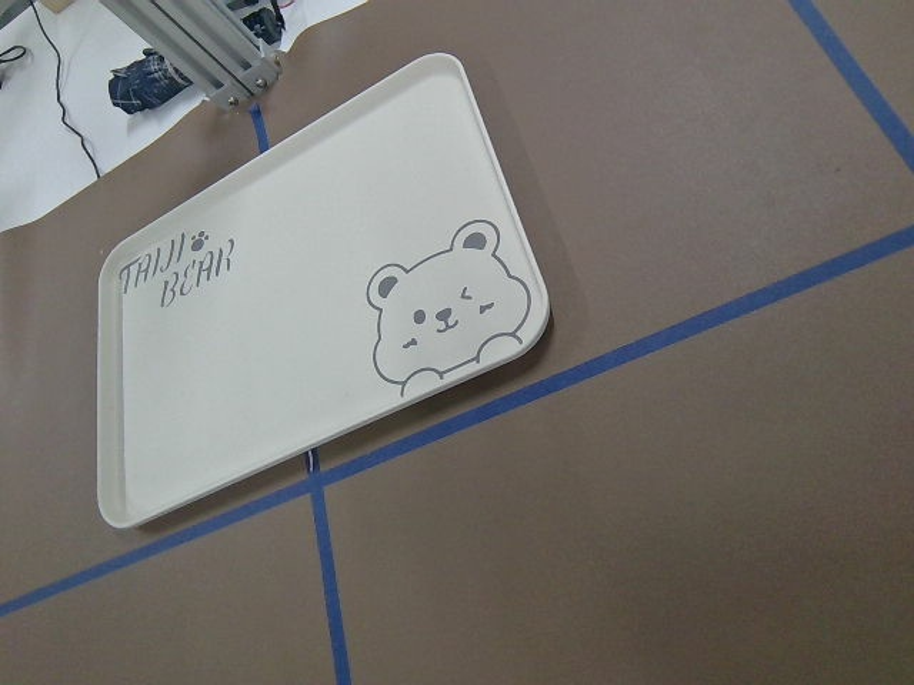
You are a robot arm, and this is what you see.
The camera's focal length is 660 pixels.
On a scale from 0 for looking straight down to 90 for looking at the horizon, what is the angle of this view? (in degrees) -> 32 deg.
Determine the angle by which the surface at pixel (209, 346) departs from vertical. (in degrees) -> 89 deg.
